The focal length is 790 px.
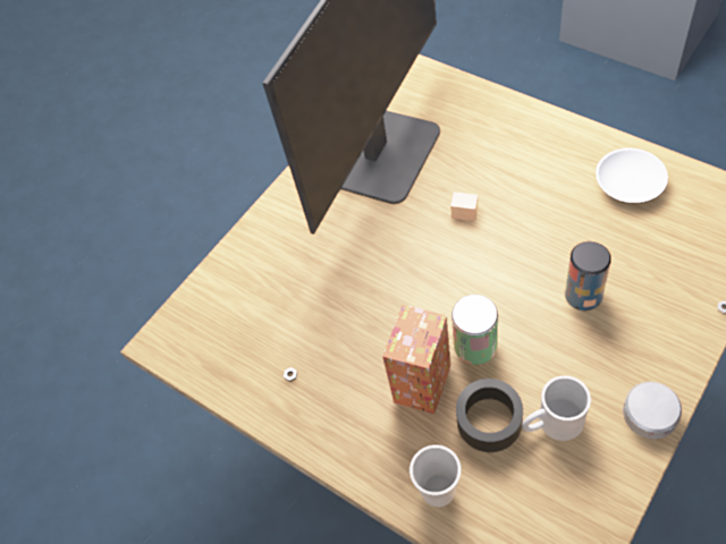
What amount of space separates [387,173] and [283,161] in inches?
39.66

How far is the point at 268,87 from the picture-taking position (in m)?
1.091

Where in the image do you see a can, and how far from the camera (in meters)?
(651, 410), 1.193 meters

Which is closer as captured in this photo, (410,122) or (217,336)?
(217,336)

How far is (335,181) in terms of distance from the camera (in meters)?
1.390

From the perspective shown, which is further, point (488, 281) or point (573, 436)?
point (488, 281)

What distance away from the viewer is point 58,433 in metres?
2.085

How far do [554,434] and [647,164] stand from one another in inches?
22.82

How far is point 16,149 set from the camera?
2679 millimetres

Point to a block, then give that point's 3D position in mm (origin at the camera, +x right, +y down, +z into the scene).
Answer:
(464,206), at (186, -120, 1447)

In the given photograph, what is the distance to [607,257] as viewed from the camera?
1251 mm

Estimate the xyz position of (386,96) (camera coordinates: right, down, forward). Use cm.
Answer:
(4.4, -33.0, 149.3)

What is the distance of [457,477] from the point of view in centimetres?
111.8

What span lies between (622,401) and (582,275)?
210mm

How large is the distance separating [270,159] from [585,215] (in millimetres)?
1300

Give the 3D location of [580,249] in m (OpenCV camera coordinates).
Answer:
(0.351, -0.036, 1.265)

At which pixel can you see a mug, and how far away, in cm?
(563,404), 125.1 cm

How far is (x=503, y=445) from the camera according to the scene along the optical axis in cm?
121.2

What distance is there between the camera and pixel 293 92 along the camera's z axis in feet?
3.797
